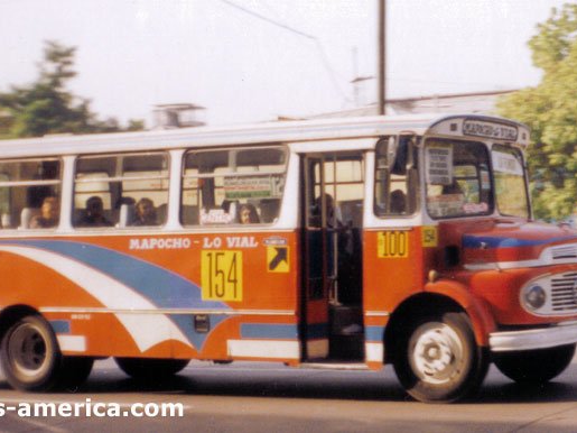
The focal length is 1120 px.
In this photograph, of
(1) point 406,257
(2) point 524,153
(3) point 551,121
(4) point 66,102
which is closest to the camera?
(1) point 406,257

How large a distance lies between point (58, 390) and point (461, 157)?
550cm

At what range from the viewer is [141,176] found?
12.5 m

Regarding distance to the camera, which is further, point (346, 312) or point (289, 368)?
point (289, 368)

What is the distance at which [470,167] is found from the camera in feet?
37.4

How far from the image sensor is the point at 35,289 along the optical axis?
43.0 feet

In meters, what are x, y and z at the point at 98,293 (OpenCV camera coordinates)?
(-2.17, 0.87, 12.70)

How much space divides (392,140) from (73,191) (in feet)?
13.7

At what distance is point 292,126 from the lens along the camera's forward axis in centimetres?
1154

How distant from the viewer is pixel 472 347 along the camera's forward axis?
10.4 metres

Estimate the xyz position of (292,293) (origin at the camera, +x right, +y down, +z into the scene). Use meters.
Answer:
(0.05, 0.77, 11.33)

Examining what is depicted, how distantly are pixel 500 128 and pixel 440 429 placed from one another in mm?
3942

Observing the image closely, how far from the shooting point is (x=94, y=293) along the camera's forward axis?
1272 cm

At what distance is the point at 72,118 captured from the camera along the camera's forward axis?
44.1 meters

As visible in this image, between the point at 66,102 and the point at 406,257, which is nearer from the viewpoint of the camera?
the point at 406,257

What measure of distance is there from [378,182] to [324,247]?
0.98 metres

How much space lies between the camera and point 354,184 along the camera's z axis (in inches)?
448

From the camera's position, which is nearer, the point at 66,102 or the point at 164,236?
the point at 164,236

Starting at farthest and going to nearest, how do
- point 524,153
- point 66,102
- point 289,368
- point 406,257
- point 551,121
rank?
point 66,102 → point 551,121 → point 289,368 → point 524,153 → point 406,257

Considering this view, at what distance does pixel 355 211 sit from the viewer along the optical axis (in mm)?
11397

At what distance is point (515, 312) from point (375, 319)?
4.50 ft

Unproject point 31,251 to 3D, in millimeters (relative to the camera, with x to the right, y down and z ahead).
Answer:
(-3027, 417, 13159)

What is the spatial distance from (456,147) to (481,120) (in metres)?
0.50
